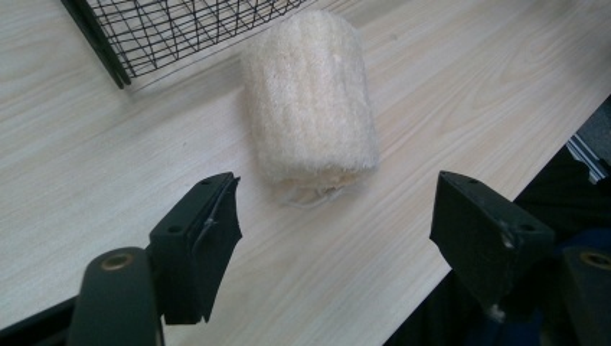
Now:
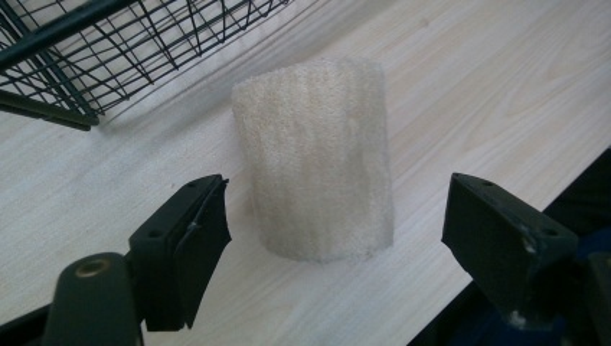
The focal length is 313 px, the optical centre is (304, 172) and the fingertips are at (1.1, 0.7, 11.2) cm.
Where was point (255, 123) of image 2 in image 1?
[260, 62]
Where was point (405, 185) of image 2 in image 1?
[391, 158]
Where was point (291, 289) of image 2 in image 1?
[289, 246]
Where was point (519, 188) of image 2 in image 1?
[495, 168]
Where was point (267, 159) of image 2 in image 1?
[269, 87]
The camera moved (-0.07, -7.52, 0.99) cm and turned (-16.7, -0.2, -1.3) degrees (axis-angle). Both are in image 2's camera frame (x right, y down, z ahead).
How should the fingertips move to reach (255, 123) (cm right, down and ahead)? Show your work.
In image 1: (260, 62)
Lens distortion: small
Without the rotation = (260, 62) rotated by (16.7, 0.2, 1.3) degrees = (258, -57)
Shift in y = -57 - 123 = -180 px
Pixels from centre = -57 - 172 = -229 px
Depth = (focal length * move down - pixels from centre * move ahead) / shift = (313 * (-7.52) - (-229) * 0.99) / (-180) = (-2353.76 - (-226.71)) / (-180) = -2127.05 / (-180) = 11.8 cm
Right of the camera = (x - centre x) * depth / focal length = (255 - 304) * 11.8 / 313 = -1.8 cm
Down from the camera = (y - centre y) * depth / focal length = (123 - 172) * 11.8 / 313 = -1.8 cm
Offset = (right, down, depth) - fingertips = (-1.8, -1.8, 11.8) - (1.1, 0.7, 11.2) = (-2.9, -2.5, 0.6) cm
Would the fingertips close on that exact spot? no
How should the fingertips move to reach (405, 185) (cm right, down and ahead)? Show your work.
In image 1: (391, 158)
Lens distortion: small
Without the rotation = (391, 158) rotated by (16.7, 0.2, 1.3) degrees = (399, 65)
Shift in y = 65 - 185 = -120 px
Pixels from centre = 65 - 172 = -107 px
Depth = (focal length * move down - pixels from centre * move ahead) / shift = (313 * (-7.52) - (-107) * 0.99) / (-120) = (-2353.76 - (-105.93)) / (-120) = -2247.83 / (-120) = 18.7 cm
Right of the camera = (x - centre x) * depth / focal length = (405 - 304) * 18.7 / 313 = 6.0 cm
Down from the camera = (y - centre y) * depth / focal length = (185 - 172) * 18.7 / 313 = 0.8 cm
Offset = (right, down, depth) - fingertips = (6.0, 0.8, 18.7) - (1.1, 0.7, 11.2) = (4.9, 0.1, 7.5) cm
Would the fingertips close on that exact spot? no
